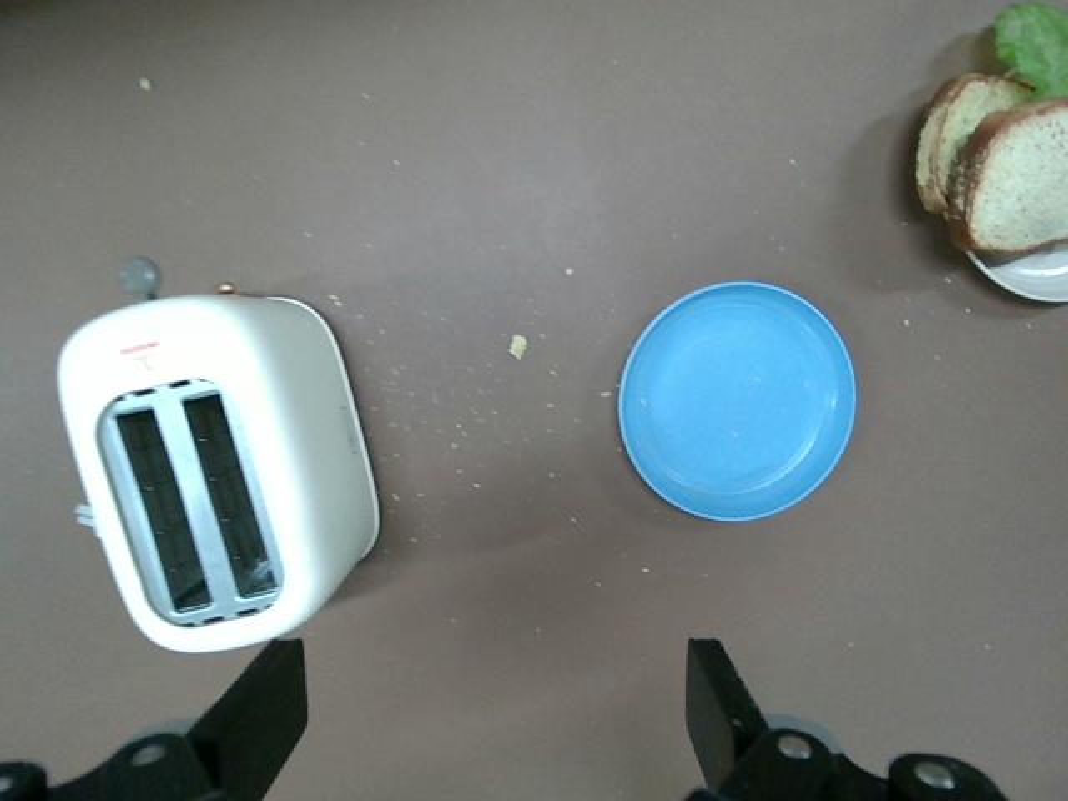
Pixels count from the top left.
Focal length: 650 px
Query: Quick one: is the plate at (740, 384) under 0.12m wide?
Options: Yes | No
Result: No
